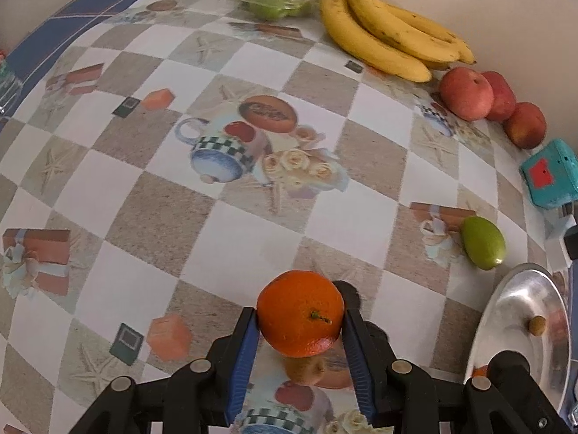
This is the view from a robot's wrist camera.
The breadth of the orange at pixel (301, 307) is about 3.6 centimeters.
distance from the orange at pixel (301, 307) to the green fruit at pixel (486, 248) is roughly 18.2 centimeters
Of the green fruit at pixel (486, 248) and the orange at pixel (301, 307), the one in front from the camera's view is the orange.
